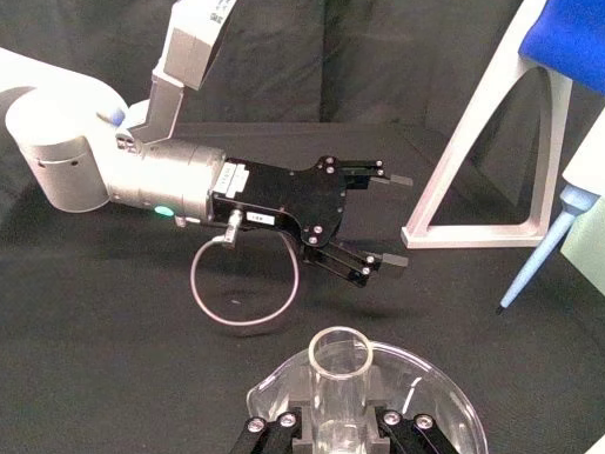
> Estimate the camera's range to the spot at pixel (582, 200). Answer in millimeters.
Roughly 277mm.
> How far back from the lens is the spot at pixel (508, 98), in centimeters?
78.3cm.
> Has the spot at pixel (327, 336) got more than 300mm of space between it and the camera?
no
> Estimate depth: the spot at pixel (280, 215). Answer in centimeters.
It's about 33.9cm away.
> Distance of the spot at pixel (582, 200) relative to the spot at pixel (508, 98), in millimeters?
~574mm
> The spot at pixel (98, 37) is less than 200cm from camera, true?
yes
